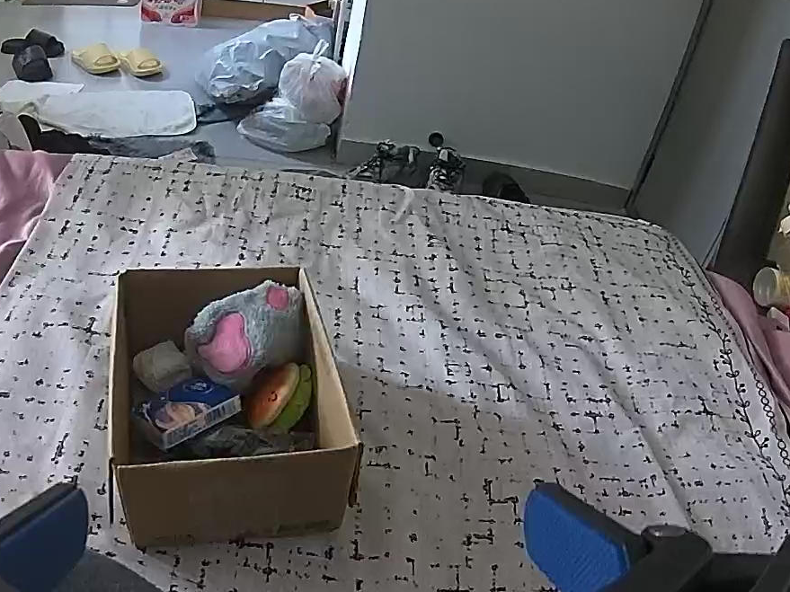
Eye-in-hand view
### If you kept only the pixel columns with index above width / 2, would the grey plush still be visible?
no

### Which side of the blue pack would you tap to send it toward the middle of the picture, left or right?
left

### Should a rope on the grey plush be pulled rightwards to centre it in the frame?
yes

